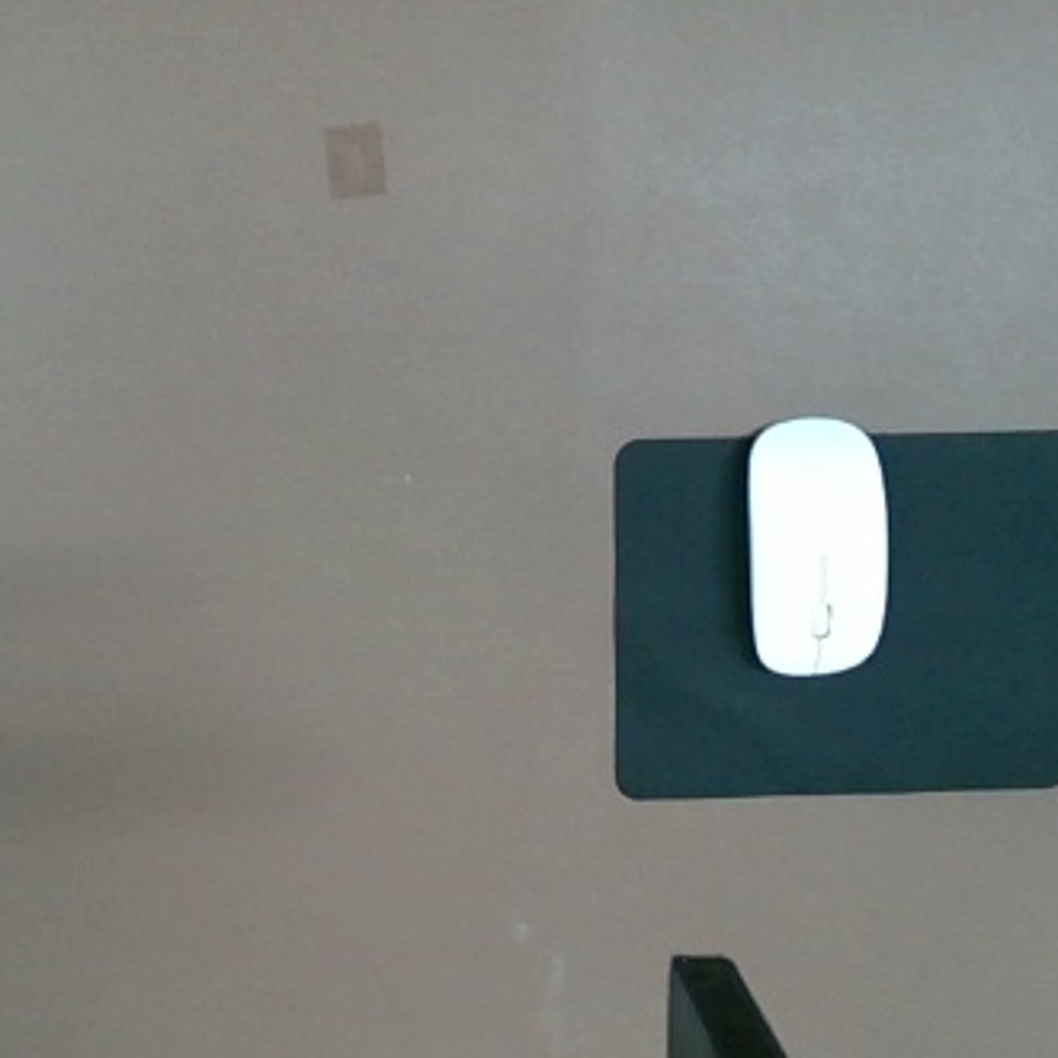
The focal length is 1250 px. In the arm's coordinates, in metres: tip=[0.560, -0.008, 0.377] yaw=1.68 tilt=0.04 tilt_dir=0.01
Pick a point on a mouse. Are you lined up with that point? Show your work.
Mouse: at (812, 469)
Spot straight below the gripper: (366, 543)
Offset right in the picture: about 0.190 m
Offset up in the picture: about 0.032 m
Picture right, in the arm's axes = (cos(yaw), sin(yaw)) = (cos(1.68), sin(1.68)) = (-0.109, 0.994)
Picture up, in the arm's axes = (-sin(yaw), cos(yaw)) = (-0.994, -0.109)
Move = offset right * picture right + offset up * picture up = 0.190 * (-0.109, 0.994) + 0.032 * (-0.994, -0.109) = (-0.053, 0.185) m
Goal = tip + move = (0.560, -0.008) + (-0.053, 0.185) = (0.507, 0.177) m
Distance to move = sqrt((-0.053)^2 + 0.185^2) = 0.192 m
Lined up (within 0.02 m)? 0.192 >= 0.02, so no
